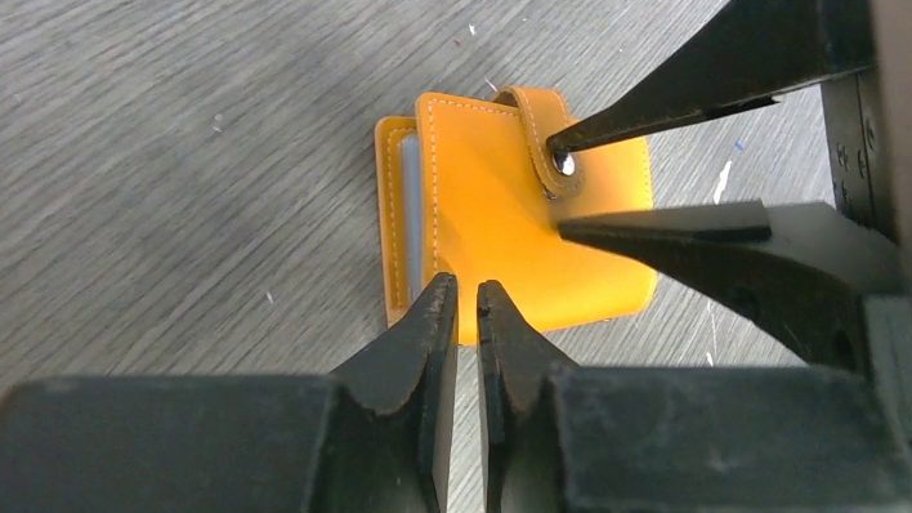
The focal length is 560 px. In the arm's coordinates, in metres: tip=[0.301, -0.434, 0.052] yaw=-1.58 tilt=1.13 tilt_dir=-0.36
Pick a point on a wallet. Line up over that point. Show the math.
Wallet: pixel (479, 197)
Spot straight below the gripper: (405, 290)
Error right in the image ~ 0.013 m
Error up in the image ~ 0.027 m
Image right, in the arm's axes = (cos(yaw), sin(yaw)) = (cos(-1.58), sin(-1.58)) = (-0.009, -1.000)
Image up, in the arm's axes = (-sin(yaw), cos(yaw)) = (1.000, -0.009)
Move = error right * image right + error up * image up = 0.013 * (-0.009, -1.000) + 0.027 * (1.000, -0.009) = (0.027, -0.013) m
Goal = tip + move = (0.301, -0.434) + (0.027, -0.013) = (0.328, -0.447) m
Distance to move = sqrt(0.027**2 + (-0.013)**2) = 0.030 m
Lined up before the move (within 0.02 m)? 0.030 >= 0.02, so no
